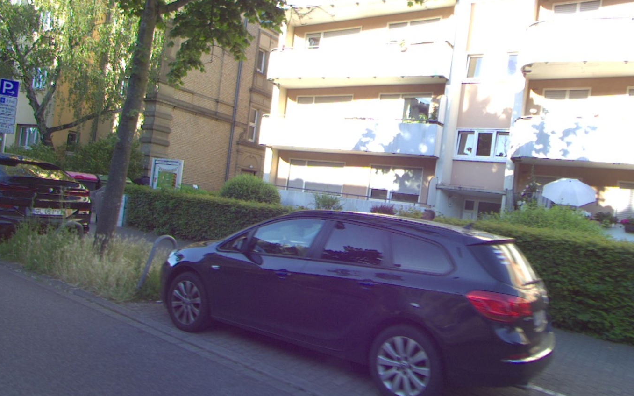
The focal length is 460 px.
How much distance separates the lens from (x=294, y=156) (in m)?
20.8

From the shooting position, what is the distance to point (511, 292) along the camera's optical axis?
3465mm

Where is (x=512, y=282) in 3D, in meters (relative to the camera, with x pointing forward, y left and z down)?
(3.55, -1.58, 0.65)

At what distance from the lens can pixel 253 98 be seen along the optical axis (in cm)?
2658

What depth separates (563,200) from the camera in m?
10.3

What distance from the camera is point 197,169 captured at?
24.4 metres

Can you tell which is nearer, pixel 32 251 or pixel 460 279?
pixel 460 279

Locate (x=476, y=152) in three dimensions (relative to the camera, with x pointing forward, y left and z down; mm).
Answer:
(16061, -5715, -1583)

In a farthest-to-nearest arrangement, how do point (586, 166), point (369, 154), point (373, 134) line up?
1. point (369, 154)
2. point (373, 134)
3. point (586, 166)

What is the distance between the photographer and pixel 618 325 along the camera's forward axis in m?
6.53

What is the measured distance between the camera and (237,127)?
26.0 metres

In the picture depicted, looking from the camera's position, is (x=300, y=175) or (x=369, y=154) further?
(x=300, y=175)

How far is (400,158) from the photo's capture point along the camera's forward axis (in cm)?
1753

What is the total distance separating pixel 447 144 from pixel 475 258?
12966 millimetres

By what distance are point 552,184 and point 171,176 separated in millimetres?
11733

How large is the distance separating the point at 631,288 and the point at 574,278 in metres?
0.79

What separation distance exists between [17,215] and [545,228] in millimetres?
9937

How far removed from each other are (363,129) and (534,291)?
13.9 meters

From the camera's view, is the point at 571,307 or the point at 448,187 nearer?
the point at 571,307

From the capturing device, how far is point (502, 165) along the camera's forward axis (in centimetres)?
1540

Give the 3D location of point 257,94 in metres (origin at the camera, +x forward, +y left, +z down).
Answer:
(26.68, 3.26, -5.63)

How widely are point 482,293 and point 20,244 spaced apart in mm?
7655

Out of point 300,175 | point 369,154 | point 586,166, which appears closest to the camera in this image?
point 586,166
